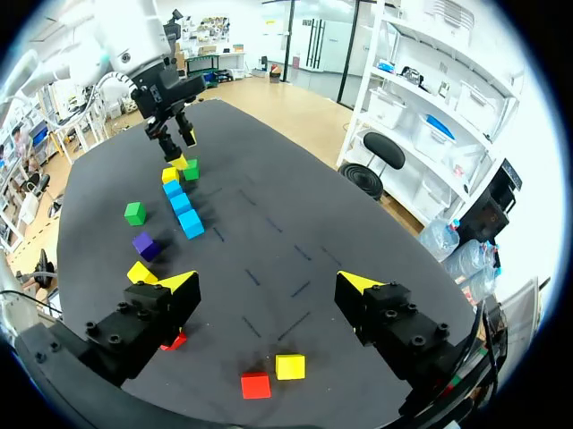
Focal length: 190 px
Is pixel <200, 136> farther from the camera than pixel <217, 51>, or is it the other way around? pixel <217, 51>
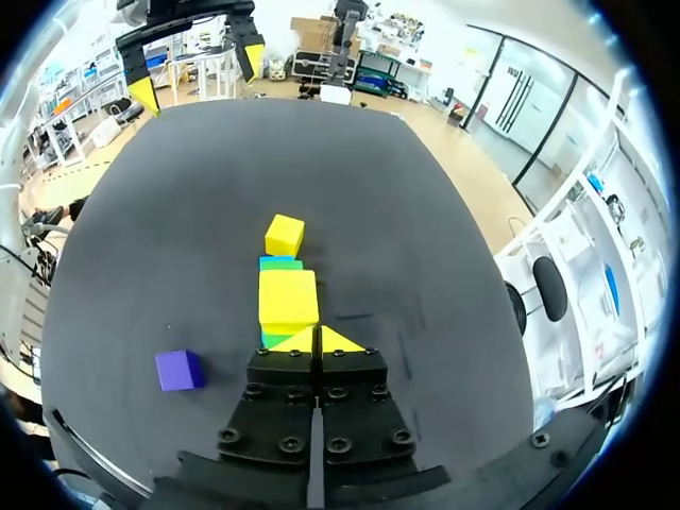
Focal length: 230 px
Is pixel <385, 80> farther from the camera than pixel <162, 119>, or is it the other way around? pixel <385, 80>
